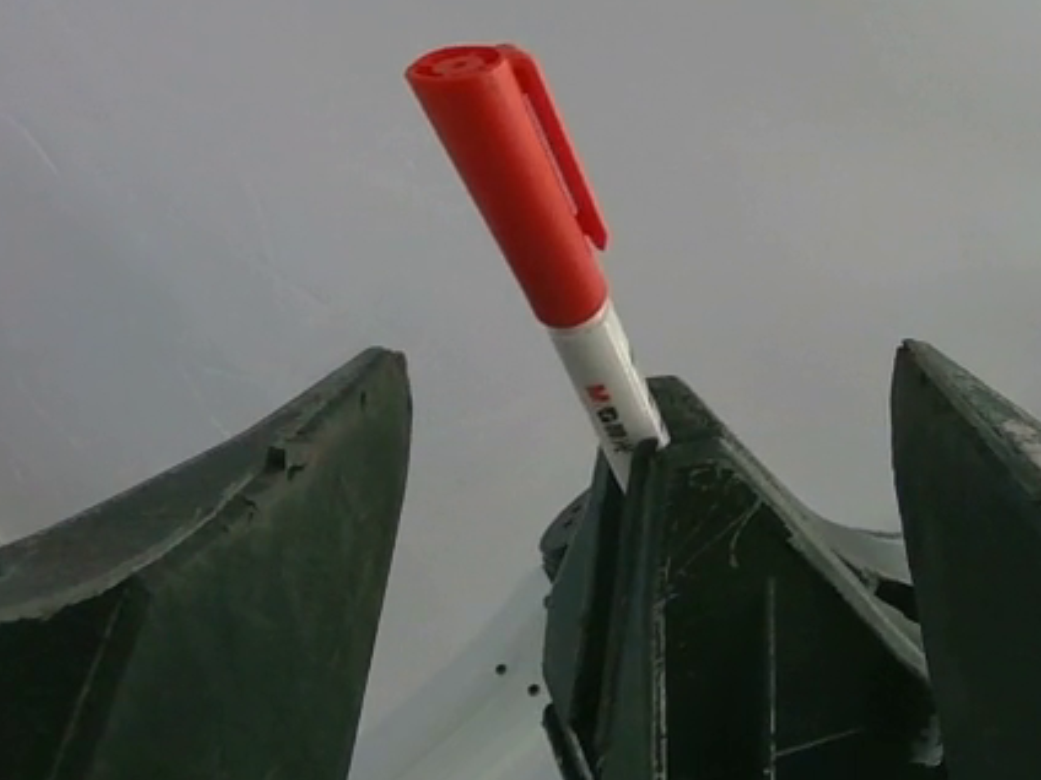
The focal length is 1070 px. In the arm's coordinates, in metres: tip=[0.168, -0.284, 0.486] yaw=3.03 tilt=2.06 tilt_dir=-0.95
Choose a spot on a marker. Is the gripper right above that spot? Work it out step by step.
Marker: pixel (479, 89)
Where the gripper would land: (619, 388)
Error right in the picture ~ -0.041 m
Error up in the picture ~ -0.025 m (as if seen from straight overhead; perspective puts the point's pixel above the landing spot)
Picture right, in the arm's axes = (cos(yaw), sin(yaw)) = (cos(3.03), sin(3.03)) = (-0.994, 0.111)
Picture up, in the arm's axes = (-sin(yaw), cos(yaw)) = (-0.111, -0.994)
Move = error right * picture right + error up * picture up = -0.041 * (-0.994, 0.111) + (-0.025) * (-0.111, -0.994) = (0.044, 0.020) m
Target = tip + move = (0.168, -0.284) + (0.044, 0.020) = (0.212, -0.264) m
Length of the move = sqrt(0.044**2 + 0.020**2) = 0.048 m
Lined up (within 0.02 m)? 0.048 >= 0.02, so no
